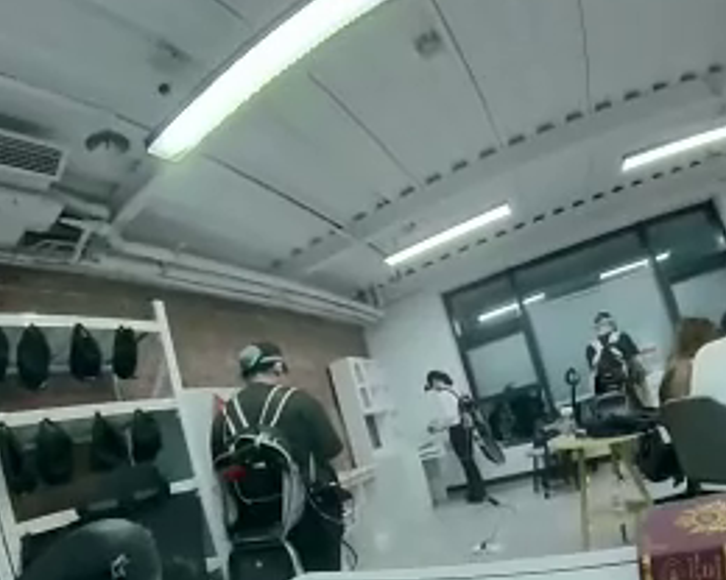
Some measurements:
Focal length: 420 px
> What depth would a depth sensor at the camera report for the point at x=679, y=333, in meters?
~2.09 m
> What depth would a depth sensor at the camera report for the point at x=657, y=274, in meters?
~4.34 m
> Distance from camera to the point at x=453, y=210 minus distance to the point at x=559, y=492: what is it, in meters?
~0.96 m
